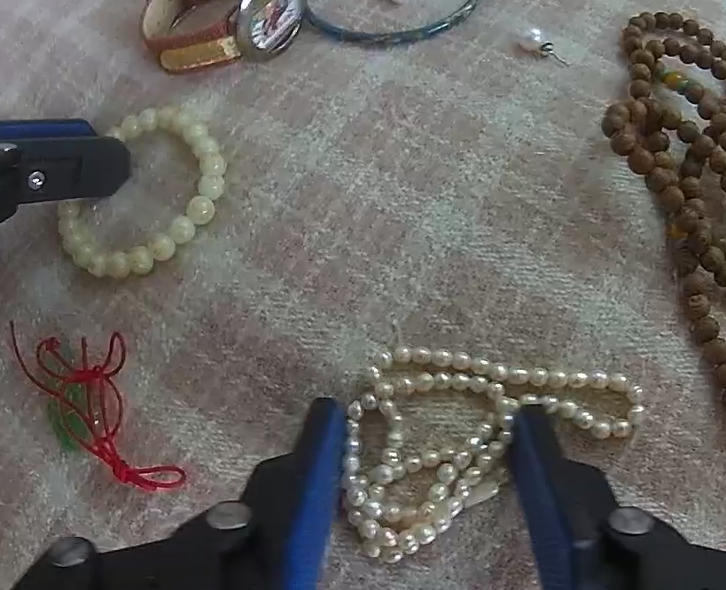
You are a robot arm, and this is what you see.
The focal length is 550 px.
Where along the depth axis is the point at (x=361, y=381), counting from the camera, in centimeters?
12.6 centimeters.
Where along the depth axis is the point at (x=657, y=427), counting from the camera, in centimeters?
11.2 centimeters.
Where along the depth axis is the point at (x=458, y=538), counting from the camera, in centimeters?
11.0 centimeters.
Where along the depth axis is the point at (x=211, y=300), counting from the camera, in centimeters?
13.8 centimeters.
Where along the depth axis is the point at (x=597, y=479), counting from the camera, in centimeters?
8.4 centimeters.
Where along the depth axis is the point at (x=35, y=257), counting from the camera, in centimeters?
15.2 centimeters.
